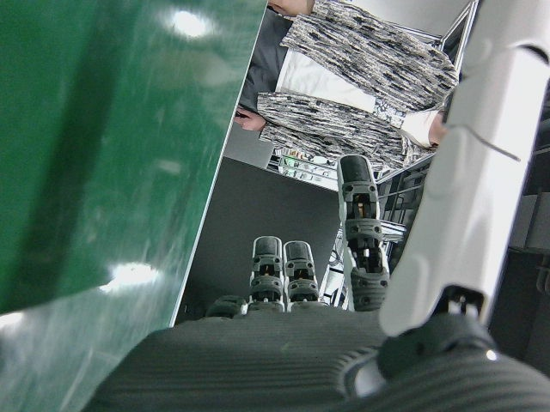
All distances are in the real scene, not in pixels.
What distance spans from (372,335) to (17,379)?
0.091 meters

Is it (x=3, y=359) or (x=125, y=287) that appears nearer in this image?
(x=3, y=359)

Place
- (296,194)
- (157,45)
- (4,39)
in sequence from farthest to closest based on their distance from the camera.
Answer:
(296,194), (157,45), (4,39)

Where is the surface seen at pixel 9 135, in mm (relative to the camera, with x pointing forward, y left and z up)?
(77, 51, 14)

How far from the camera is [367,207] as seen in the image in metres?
0.199

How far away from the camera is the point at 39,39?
0.253 ft

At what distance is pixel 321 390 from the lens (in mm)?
70

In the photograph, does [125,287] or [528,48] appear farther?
[125,287]

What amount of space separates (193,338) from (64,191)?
51 millimetres

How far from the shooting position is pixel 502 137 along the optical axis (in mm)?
68

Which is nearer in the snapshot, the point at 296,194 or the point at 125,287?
the point at 125,287

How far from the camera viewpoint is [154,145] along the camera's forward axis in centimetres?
15.3

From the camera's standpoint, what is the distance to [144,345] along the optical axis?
0.084m

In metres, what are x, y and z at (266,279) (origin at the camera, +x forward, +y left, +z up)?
(0.216, 0.005, -0.038)

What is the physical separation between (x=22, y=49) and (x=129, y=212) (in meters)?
0.080

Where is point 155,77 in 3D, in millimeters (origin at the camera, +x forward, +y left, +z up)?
(137, 41, 45)

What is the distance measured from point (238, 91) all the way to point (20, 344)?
27.5cm

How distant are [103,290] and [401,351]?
0.111 m

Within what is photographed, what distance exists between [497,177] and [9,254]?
98mm

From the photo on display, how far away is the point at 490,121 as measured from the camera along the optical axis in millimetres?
69

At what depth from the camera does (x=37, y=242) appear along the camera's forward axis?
0.313ft

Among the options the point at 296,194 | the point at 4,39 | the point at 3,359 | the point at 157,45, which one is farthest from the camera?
the point at 296,194

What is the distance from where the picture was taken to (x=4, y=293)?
8.8 centimetres
